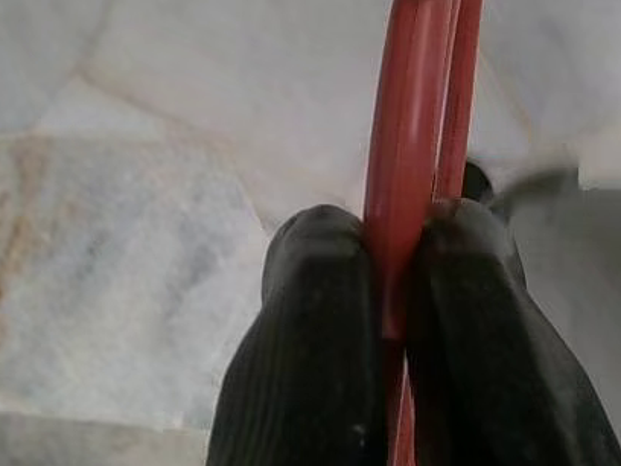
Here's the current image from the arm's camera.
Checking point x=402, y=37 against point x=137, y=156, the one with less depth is point x=402, y=37.
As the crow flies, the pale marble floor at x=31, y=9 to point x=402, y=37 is 69.1 centimeters.
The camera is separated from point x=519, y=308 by 6.8 centimeters.
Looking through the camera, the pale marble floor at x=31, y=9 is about 65.8 centimeters away.
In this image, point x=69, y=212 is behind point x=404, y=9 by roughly 61.5 centimeters.
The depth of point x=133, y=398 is 72.3 centimeters.
